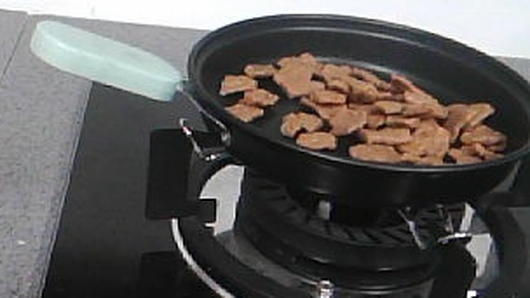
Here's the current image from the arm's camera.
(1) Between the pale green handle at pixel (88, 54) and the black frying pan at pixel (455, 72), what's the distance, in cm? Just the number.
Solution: 21.6
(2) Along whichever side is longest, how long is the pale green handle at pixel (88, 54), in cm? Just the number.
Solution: 6.4
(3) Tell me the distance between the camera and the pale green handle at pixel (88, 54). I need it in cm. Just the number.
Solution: 33.3
